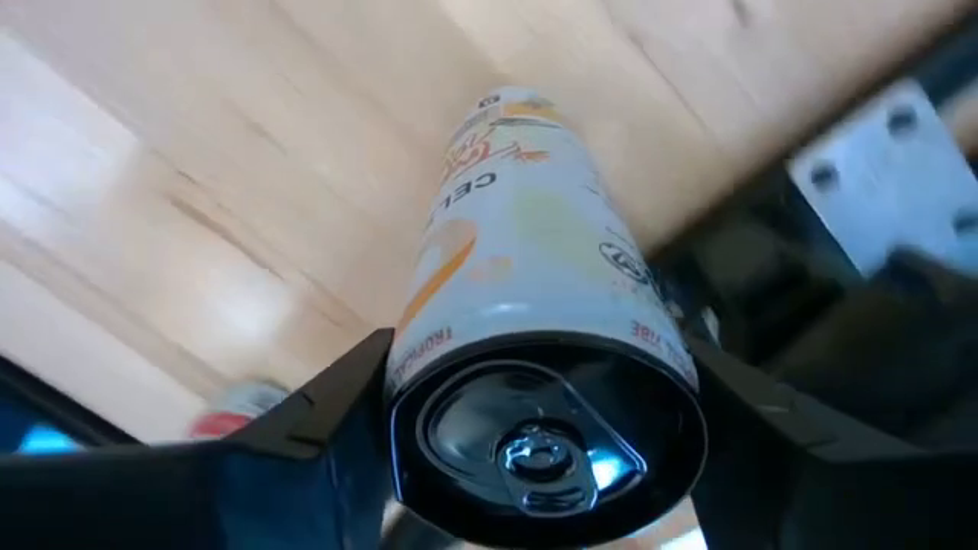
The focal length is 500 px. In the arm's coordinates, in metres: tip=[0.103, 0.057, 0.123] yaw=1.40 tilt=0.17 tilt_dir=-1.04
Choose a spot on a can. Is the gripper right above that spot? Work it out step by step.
Can: at (547, 428)
Going straight down, the gripper lands at: (534, 360)
Gap right in the image ≈ 0.004 m
Gap up in the image ≈ 0.009 m, ignoring height (the point only appears below the landing spot because of the viewpoint)
Image right, in the arm's axes = (cos(yaw), sin(yaw)) = (cos(1.40), sin(1.40)) = (0.170, 0.985)
Image up, in the arm's axes = (-sin(yaw), cos(yaw)) = (-0.985, 0.170)
Move = gap right × image right + gap up × image up = 0.004 × (0.170, 0.985) + 0.009 × (-0.985, 0.170) = (-0.008, 0.005) m
Target = tip + move = (0.103, 0.057) + (-0.008, 0.005) = (0.095, 0.062) m
Length of the move = √((-0.008)² + 0.005²) = 0.009 m
Lined up (within 0.02 m)? 0.009 < 0.02, so yes
